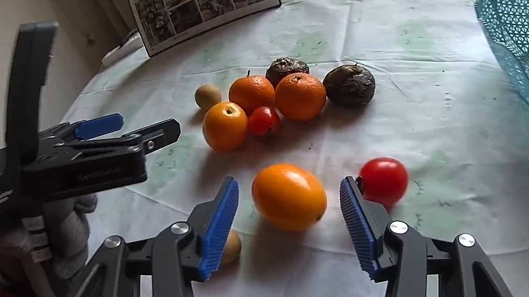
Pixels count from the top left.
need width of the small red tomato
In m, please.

0.023 m

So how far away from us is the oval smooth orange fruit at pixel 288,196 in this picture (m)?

0.115 m

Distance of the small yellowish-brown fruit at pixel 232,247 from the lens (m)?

0.122 m

